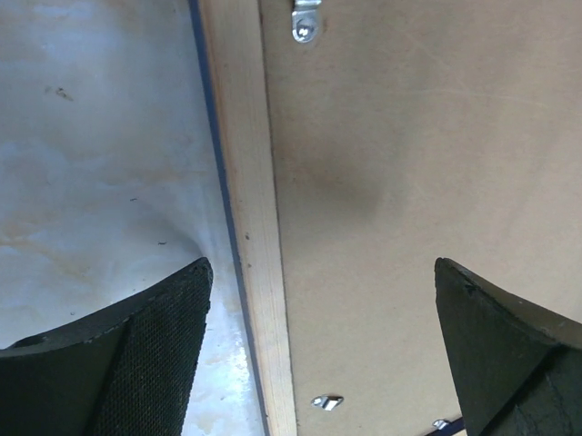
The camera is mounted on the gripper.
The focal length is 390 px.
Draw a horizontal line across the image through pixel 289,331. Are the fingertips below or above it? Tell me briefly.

In the image, the fingertips are above pixel 289,331.

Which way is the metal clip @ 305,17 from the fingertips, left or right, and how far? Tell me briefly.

0.6 centimeters left or so.

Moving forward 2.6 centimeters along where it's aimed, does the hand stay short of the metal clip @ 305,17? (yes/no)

yes

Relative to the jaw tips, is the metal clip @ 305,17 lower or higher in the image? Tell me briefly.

In the image, the metal clip @ 305,17 appears higher than the jaw tips.

